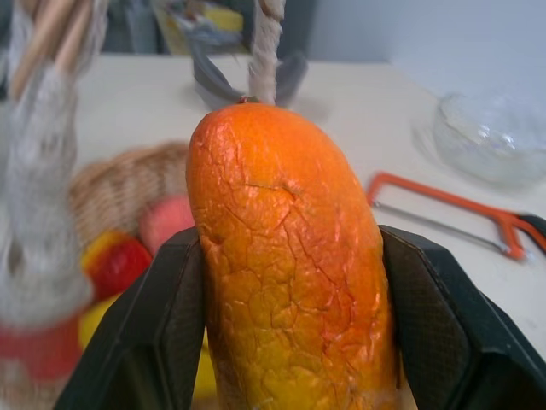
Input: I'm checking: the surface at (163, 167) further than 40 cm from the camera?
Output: No
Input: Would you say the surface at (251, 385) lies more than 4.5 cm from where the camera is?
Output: Yes
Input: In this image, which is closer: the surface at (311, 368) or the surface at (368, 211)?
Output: surface at (311, 368)
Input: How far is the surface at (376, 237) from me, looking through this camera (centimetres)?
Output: 8.4
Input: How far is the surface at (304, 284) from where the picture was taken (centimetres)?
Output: 7.0
